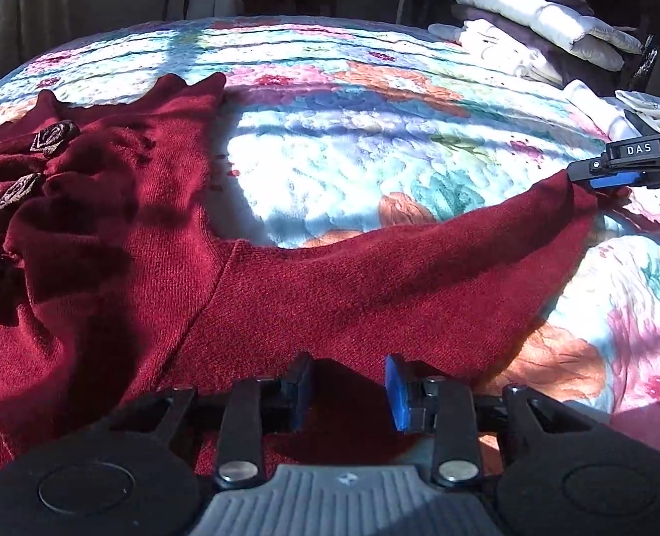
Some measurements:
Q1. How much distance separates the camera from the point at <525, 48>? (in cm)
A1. The point at <525, 48> sits about 62.2 cm away.

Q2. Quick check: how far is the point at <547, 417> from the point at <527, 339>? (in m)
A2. Straight line: 0.116 m.

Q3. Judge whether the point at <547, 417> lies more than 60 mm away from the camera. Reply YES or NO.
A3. YES.

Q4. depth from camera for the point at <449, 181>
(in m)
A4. I'd estimate 0.288 m.

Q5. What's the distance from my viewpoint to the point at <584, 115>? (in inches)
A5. Its depth is about 21.4 in.

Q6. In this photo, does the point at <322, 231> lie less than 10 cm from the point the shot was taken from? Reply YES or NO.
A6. NO.

